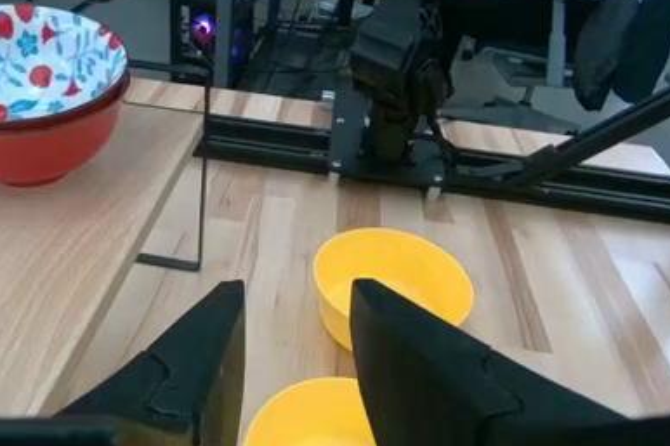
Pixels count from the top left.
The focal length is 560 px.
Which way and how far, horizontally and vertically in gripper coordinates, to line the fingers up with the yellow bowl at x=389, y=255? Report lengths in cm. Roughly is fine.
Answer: The gripper should go 10cm to the right and 14cm down.
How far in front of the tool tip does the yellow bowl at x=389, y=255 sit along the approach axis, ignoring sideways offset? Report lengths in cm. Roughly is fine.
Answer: That'd be 34cm.
